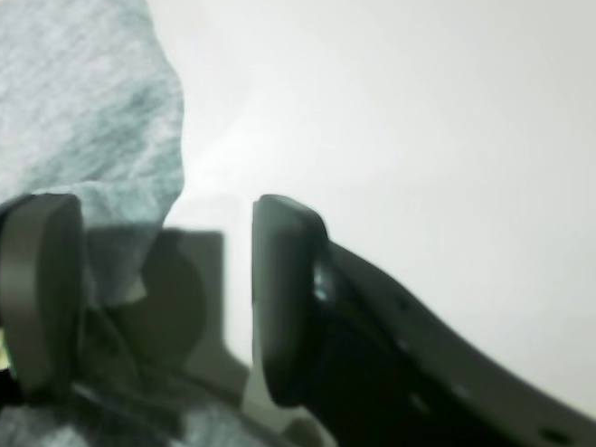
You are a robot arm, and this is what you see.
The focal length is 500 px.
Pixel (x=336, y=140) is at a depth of 10.4 cm.
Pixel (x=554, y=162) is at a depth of 11.5 cm.
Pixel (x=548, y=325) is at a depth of 11.6 cm.
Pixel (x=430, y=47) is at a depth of 10.8 cm.
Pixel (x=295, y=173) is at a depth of 10.3 cm.
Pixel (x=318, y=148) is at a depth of 10.4 cm.
